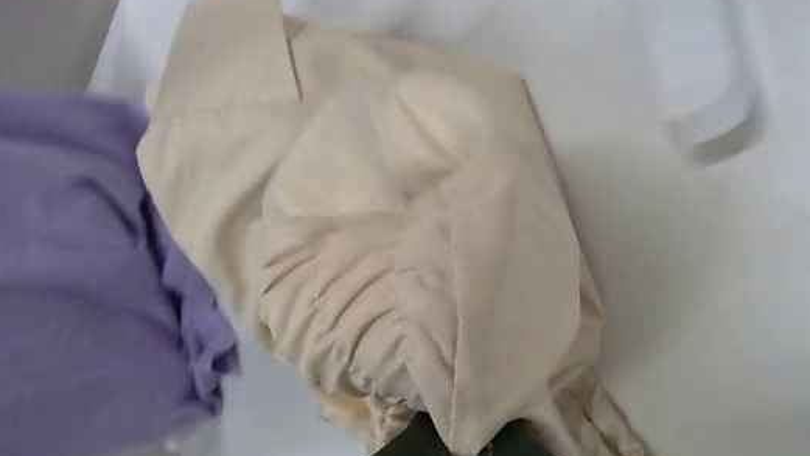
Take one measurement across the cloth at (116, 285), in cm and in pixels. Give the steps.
Actual size ≈ 32.5 cm
Edges: (116, 101), (116, 450)
Size in pixels = 450 − 101 = 349 px
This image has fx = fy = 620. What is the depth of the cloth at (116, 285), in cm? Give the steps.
Depth = focal length × actual size ÷ size in pixels = 620 × 32.5 ÷ 349 = 57.7 cm
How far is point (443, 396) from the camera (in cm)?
11.2
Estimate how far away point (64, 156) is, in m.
0.517
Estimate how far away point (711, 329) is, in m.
0.254
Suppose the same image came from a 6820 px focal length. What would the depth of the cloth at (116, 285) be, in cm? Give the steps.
Depth = focal length × actual size ÷ size in pixels = 6820 × 32.5 ÷ 349 = 635.1 cm
